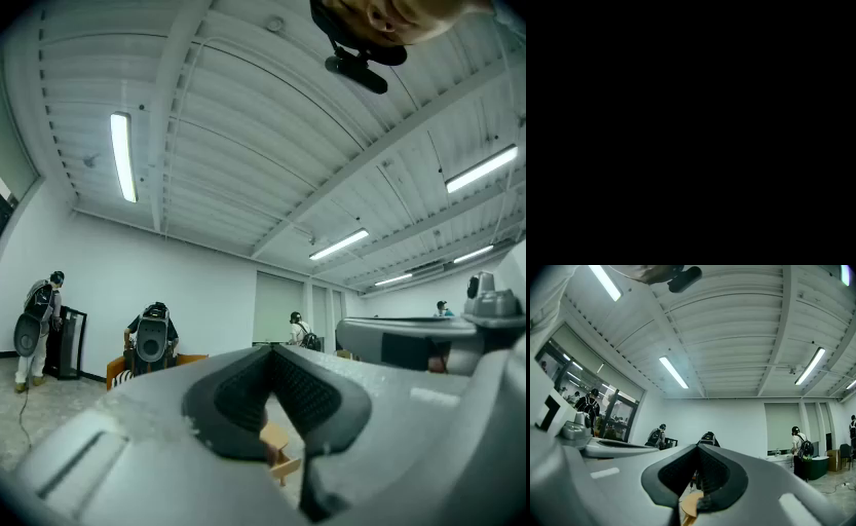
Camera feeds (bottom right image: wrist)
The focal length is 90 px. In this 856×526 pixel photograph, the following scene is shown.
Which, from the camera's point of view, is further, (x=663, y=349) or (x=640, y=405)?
(x=640, y=405)

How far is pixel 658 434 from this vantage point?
209.8cm

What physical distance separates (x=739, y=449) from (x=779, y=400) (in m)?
2.112

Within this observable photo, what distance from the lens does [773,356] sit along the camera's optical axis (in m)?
1.270

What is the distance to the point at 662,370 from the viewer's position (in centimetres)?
250.9

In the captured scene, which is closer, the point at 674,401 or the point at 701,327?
the point at 701,327

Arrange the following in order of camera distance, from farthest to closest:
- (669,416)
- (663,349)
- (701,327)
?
(669,416)
(663,349)
(701,327)

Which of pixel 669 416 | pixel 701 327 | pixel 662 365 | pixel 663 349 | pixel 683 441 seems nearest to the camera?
pixel 701 327

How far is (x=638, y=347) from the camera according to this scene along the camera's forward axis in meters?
1.847

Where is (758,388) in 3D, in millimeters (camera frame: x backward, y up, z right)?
(-2294, 227, 1986)

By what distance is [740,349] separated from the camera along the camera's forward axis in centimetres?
148.8

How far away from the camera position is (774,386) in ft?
6.725

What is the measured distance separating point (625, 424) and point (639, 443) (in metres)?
0.835

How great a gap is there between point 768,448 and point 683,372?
133.87 inches

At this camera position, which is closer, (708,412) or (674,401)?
(708,412)

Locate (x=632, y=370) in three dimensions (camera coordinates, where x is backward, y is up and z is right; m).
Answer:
(-2.541, 0.820, -1.978)

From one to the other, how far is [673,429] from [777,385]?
12.552 feet

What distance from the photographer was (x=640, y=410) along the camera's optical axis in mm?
2893

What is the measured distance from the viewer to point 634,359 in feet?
7.311

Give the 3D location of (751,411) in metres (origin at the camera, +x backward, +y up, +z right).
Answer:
(-2.452, -0.497, 1.865)

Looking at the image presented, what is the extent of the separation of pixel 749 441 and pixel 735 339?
2616 mm

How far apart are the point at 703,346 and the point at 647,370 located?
6.396 feet

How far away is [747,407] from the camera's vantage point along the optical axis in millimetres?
2552
